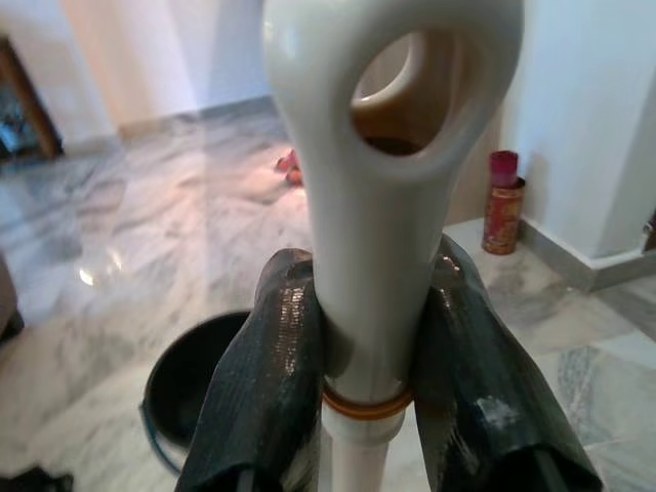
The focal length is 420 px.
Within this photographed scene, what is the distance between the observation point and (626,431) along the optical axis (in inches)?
33.31

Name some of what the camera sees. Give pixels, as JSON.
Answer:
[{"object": "cream broom handle", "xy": [379, 154]}]

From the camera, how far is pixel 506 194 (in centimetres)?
118.2

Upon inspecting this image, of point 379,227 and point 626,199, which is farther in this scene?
point 626,199

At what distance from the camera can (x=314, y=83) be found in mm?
69

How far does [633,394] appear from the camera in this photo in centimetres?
89.2

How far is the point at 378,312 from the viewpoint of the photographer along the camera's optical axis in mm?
71

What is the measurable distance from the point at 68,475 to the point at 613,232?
4.505 feet

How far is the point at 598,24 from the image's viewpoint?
914mm

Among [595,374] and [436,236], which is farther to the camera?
[595,374]

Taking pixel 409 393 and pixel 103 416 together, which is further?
pixel 103 416

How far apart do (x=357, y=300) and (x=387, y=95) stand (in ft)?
0.11

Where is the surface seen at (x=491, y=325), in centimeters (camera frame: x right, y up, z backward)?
(2.6, -1.3, -6.7)

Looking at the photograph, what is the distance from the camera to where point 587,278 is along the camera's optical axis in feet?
3.59

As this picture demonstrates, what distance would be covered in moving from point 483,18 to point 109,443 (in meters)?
1.13

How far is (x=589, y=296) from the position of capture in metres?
1.11

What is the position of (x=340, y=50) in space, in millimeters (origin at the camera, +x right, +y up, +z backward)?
(2, 30, -65)

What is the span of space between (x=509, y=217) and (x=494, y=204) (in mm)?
59
